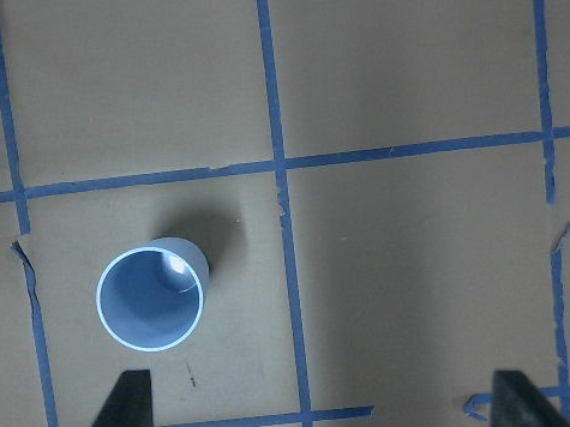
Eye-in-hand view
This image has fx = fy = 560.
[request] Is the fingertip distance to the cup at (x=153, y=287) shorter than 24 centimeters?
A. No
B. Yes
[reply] A
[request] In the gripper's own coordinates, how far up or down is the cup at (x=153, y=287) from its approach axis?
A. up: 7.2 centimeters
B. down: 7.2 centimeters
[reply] B
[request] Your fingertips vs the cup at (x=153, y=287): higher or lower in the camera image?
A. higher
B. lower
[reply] B
